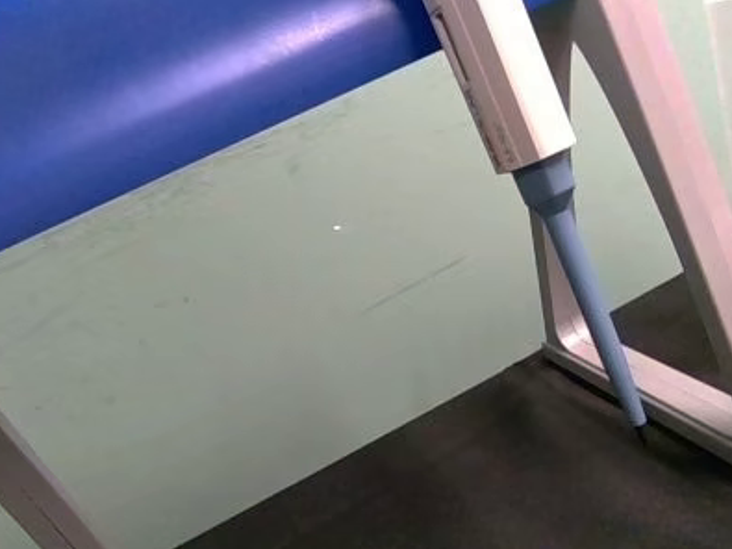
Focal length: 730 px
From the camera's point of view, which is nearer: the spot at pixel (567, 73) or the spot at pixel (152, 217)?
That would be the spot at pixel (567, 73).

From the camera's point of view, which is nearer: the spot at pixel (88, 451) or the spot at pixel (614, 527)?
That would be the spot at pixel (614, 527).

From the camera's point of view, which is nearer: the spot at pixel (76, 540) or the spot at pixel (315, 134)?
That would be the spot at pixel (76, 540).

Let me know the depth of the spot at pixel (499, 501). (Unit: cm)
About 33.9 cm.

